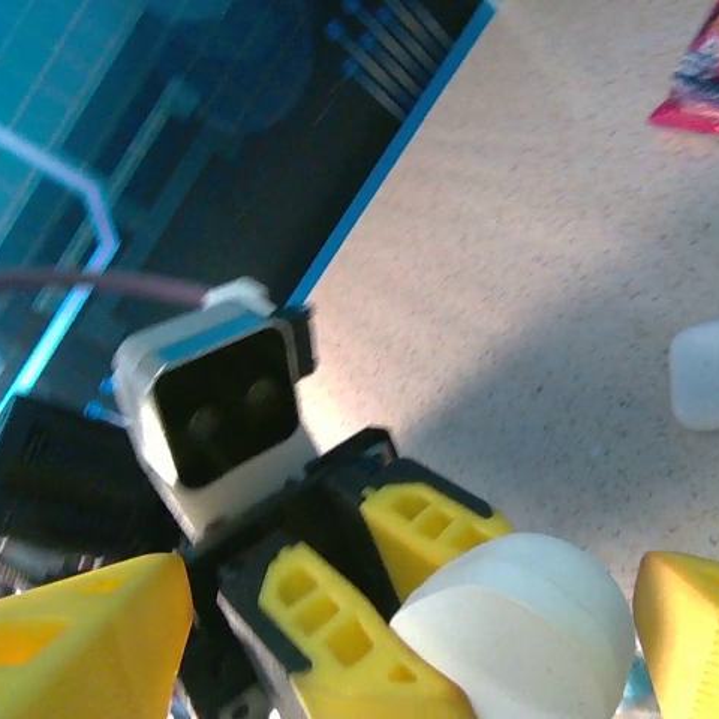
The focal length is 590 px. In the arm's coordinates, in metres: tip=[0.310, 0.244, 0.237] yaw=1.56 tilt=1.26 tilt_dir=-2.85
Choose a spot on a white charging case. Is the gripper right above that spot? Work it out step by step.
White charging case: pixel (528, 622)
Where the gripper would land: (510, 619)
Offset right in the image ~ 0.003 m
Offset up in the image ~ 0.000 m
Image right, in the arm's axes = (cos(yaw), sin(yaw)) = (cos(1.56), sin(1.56)) = (0.011, 1.000)
Image up, in the arm's axes = (-sin(yaw), cos(yaw)) = (-1.000, 0.011)
Move = offset right * image right + offset up * image up = 0.003 * (0.011, 1.000) + 0.000 * (-1.000, 0.011) = (0.000, 0.003) m
Goal = tip + move = (0.310, 0.244) + (0.000, 0.003) = (0.310, 0.247) m
Length of the move = sqrt(0.000**2 + 0.003**2) = 0.003 m
Lined up (within 0.02 m)? 0.003 < 0.02, so yes
